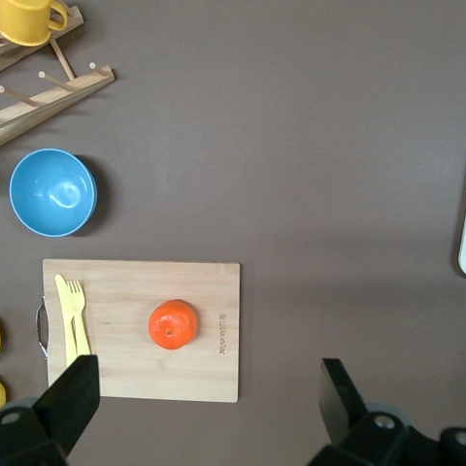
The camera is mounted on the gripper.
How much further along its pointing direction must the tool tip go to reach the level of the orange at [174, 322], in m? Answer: Approximately 0.399 metres.
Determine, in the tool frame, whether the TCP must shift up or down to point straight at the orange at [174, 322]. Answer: Down.
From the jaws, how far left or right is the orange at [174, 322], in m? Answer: 0.081 metres to the left.
